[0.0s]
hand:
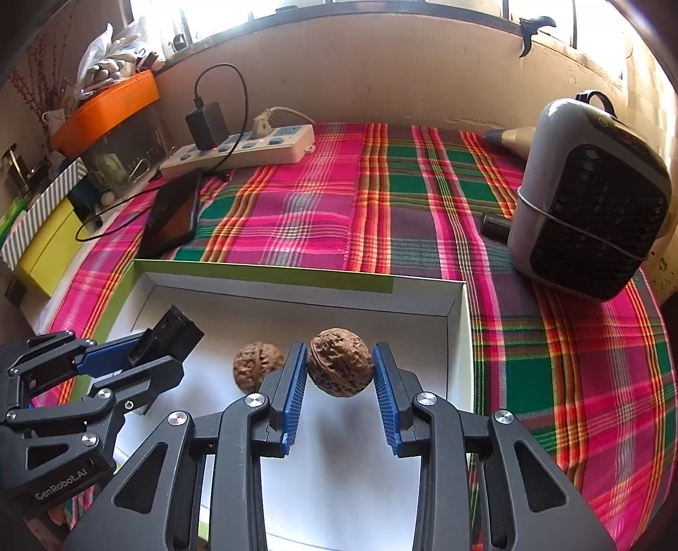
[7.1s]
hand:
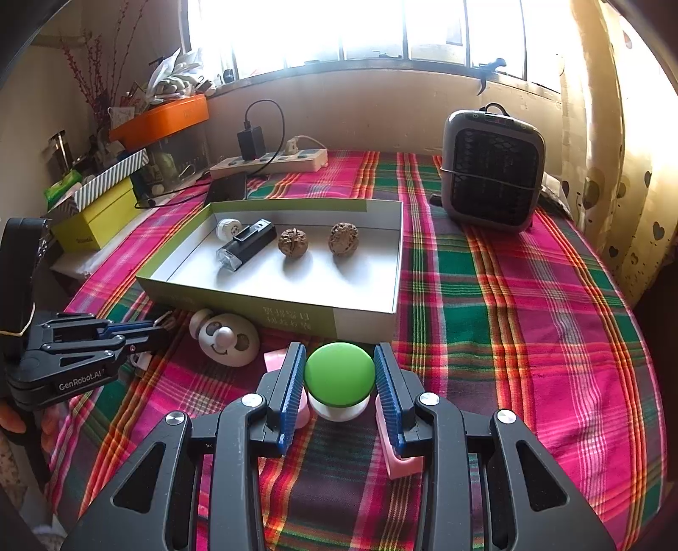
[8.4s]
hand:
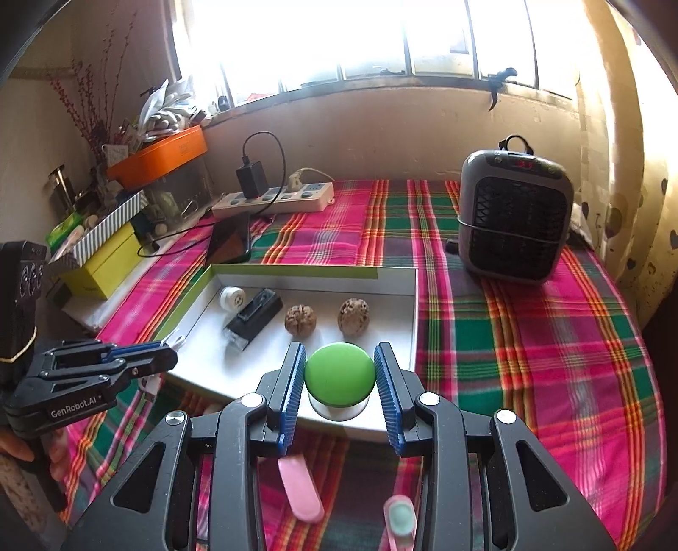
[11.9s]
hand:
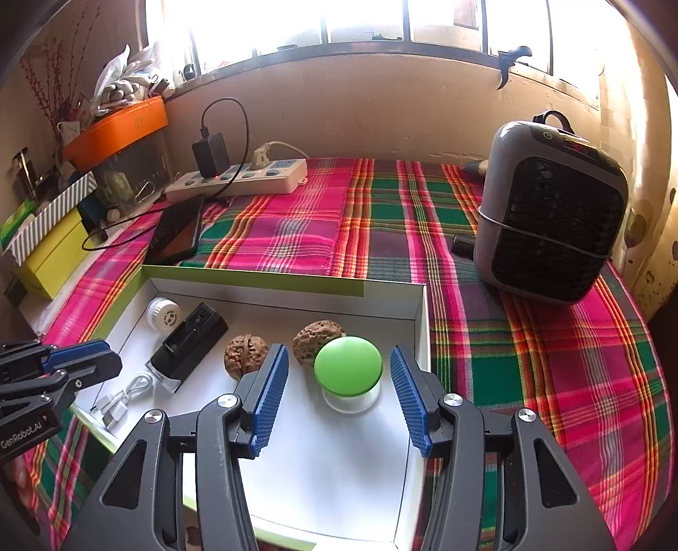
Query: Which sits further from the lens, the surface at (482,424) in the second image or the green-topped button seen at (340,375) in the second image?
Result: green-topped button seen at (340,375) in the second image
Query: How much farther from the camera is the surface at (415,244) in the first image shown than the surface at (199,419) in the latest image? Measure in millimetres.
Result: 124
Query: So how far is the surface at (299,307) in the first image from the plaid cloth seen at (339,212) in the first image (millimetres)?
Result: 98
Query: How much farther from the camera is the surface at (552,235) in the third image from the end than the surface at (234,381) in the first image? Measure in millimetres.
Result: 118
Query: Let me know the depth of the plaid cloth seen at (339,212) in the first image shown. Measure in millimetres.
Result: 218
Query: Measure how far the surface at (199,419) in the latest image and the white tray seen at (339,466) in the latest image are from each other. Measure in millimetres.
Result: 83
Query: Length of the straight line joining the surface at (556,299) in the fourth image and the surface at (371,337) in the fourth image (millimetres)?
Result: 152
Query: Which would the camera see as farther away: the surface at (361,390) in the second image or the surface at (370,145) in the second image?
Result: surface at (370,145) in the second image
